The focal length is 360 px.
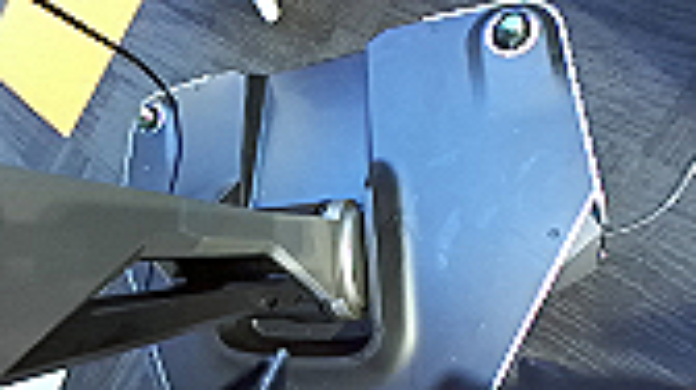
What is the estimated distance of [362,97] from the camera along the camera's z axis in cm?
52.7

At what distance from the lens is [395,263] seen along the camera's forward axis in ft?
1.343

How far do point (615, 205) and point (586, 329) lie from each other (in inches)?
8.13

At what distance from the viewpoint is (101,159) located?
1.005 m

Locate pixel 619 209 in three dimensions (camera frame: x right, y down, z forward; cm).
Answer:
(45.2, 1.8, 57.9)

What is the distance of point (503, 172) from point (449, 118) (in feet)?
0.294

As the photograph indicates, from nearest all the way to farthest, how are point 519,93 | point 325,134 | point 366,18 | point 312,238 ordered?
point 312,238 < point 519,93 < point 325,134 < point 366,18

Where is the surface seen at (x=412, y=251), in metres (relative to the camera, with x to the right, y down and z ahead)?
(0.083, 0.059, 0.408)

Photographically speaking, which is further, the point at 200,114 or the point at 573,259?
the point at 200,114

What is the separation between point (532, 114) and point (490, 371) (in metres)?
0.275

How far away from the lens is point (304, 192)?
50.1 centimetres

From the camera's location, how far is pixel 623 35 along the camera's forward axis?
579 millimetres

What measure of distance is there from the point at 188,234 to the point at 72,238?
0.197 feet

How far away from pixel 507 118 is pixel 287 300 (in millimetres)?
311

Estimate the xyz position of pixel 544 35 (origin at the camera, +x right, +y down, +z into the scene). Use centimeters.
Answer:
(23.7, -18.7, 41.3)

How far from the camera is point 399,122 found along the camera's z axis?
0.452 metres

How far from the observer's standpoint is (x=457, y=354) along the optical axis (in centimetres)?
36.9

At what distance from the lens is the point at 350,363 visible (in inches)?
15.14

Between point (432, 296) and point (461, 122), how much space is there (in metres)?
0.203

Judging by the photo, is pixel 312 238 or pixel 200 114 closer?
pixel 312 238

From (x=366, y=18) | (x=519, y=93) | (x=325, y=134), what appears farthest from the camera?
(x=366, y=18)

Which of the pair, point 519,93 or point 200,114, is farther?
point 200,114

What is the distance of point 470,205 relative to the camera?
0.399 metres
